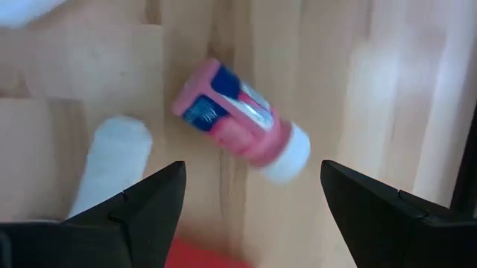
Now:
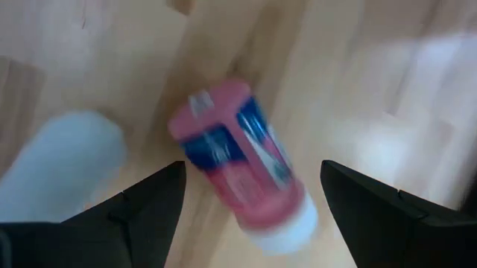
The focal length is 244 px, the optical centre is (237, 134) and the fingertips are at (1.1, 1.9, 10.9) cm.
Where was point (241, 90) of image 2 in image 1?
[212, 65]
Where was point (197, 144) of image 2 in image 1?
[191, 113]
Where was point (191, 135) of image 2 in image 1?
[186, 109]
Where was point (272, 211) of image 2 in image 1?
[267, 148]
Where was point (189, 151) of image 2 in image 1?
[190, 121]
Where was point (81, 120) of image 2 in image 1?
[115, 124]
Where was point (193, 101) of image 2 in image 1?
[186, 86]
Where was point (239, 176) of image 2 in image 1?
[230, 128]
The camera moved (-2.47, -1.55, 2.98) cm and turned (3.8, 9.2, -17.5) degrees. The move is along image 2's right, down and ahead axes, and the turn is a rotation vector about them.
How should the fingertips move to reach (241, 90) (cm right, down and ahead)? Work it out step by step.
Match in image 1: (212, 65)
Lens distortion: small
Corrected for the turn = (212, 65) rotated by (-3.8, -9.2, 17.5) degrees = (193, 70)
Disparity in x = 193 − 241 = -48 px
Pixels from centre = 193 − 237 = -44 px
Depth = (focal length × move right − pixels from centre × move ahead) ÷ disparity = (244 × (-2.47) − (-44) × 2.98) ÷ (-48) = (-602.68 − (-131.12)) ÷ (-48) = -471.56 ÷ (-48) = 9.8 cm
Right of the camera = (x − centre x) × depth ÷ focal length = (241 − 237) × 9.8 ÷ 244 = 0.2 cm
Down from the camera = (y − centre y) × depth ÷ focal length = (90 − 134) × 9.8 ÷ 244 = -1.8 cm
From the fingertips = (right, down, depth) − fingertips = (0.2, -1.8, 9.8) − (1.1, 1.9, 10.9) = (-0.9, -3.7, -1.1) cm
Would the fingertips close on that exact spot? no
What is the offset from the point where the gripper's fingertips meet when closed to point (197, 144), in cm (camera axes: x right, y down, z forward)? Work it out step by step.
Match in image 1: (191, 113)
Lens distortion: small
Corrected for the turn = (191, 113) rotated by (-3.8, -9.2, 17.5) degrees = (156, 109)
Disparity in x = 156 − 197 = -41 px
Pixels from centre = 156 − 237 = -81 px
Depth = (focal length × move right − pixels from centre × move ahead) ÷ disparity = (244 × (-2.47) − (-81) × 2.98) ÷ (-41) = (-602.68 − (-241.38)) ÷ (-41) = -361.3 ÷ (-41) = 8.8 cm
Right of the camera = (x − centre x) × depth ÷ focal length = (197 − 237) × 8.8 ÷ 244 = -1.4 cm
Down from the camera = (y − centre y) × depth ÷ focal length = (144 − 134) × 8.8 ÷ 244 = 0.4 cm
From the fingertips = (right, down, depth) − fingertips = (-1.4, 0.4, 8.8) − (1.1, 1.9, 10.9) = (-2.5, -1.5, -2.1) cm
Would the fingertips close on that exact spot? no
